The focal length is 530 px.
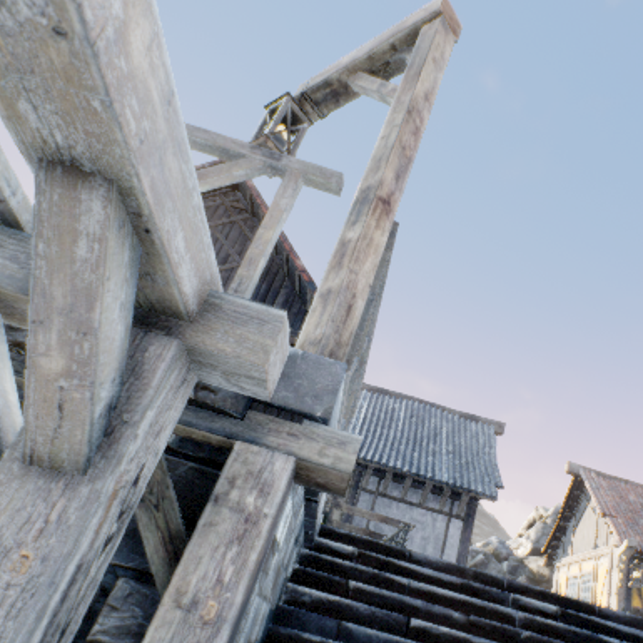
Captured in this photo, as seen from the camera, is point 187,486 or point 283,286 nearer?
point 187,486

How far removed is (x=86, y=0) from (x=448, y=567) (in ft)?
19.7

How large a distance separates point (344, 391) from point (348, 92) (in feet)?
9.18

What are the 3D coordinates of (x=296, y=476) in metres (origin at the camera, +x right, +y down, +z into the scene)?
(-0.10, 0.70, 2.37)

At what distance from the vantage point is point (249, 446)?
225 cm

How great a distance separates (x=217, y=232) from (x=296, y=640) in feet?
24.9

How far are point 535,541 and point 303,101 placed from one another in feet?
73.4

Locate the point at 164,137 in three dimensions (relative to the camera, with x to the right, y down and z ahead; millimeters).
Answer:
(-307, -365, 1199)

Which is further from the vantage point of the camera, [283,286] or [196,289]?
[283,286]

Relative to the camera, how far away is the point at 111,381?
4.54ft

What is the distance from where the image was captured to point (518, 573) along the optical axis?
20905 mm

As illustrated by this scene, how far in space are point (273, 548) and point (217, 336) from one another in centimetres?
151

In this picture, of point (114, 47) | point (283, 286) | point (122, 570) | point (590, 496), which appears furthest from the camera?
point (590, 496)

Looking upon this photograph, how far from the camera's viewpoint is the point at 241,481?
2.14 metres

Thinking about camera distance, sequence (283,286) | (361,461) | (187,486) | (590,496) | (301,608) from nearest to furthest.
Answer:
(187,486), (301,608), (283,286), (361,461), (590,496)

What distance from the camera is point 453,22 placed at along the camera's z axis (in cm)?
395

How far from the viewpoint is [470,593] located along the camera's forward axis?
5244 millimetres

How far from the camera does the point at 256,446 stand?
2.25 metres

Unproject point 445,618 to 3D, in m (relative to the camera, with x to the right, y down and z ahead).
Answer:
(1.18, 2.84, 4.69)

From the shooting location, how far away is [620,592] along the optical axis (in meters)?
12.1

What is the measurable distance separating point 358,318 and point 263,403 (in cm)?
66

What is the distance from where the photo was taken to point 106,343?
1314mm

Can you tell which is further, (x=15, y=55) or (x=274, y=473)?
(x=274, y=473)
